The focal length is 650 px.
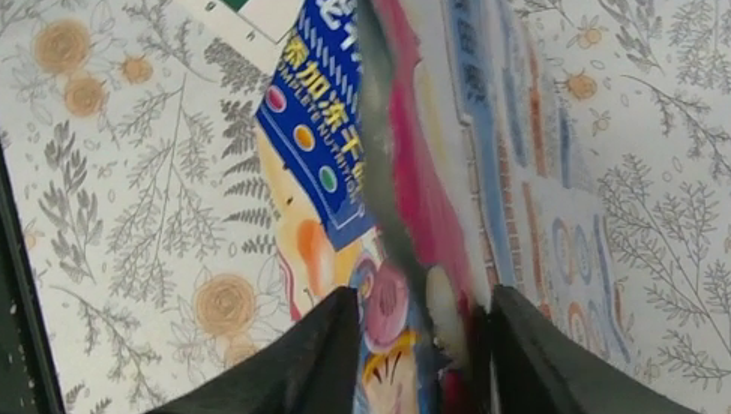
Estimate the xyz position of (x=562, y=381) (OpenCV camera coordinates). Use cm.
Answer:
(2.7, 2.4, 8.6)

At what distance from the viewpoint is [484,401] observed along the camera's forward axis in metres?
0.133

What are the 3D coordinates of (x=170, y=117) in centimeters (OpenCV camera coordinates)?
(-13.1, -6.0, 45.4)

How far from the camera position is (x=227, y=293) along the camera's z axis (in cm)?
42.8

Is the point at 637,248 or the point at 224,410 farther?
the point at 637,248

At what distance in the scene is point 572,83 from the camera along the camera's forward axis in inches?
17.13

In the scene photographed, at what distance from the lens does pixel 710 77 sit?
42.8 centimetres

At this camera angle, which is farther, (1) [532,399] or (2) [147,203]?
(2) [147,203]

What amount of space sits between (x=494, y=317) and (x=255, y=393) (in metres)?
0.065

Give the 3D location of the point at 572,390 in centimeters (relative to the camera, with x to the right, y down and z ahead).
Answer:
(2.7, 2.4, 8.2)

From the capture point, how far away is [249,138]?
0.447 m

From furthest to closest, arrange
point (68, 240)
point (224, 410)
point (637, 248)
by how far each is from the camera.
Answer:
point (68, 240) → point (637, 248) → point (224, 410)

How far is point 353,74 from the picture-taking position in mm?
239

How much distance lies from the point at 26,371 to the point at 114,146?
0.154 metres

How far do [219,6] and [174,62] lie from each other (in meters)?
0.050

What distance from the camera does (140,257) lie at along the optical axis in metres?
0.438

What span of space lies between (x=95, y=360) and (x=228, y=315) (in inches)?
3.49

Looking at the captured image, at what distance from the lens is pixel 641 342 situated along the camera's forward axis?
399mm

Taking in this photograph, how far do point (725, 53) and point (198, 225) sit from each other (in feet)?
1.241

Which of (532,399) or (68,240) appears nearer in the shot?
(532,399)

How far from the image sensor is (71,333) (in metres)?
0.432

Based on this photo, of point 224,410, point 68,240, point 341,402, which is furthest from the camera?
point 68,240

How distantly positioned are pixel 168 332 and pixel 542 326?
1.170 feet
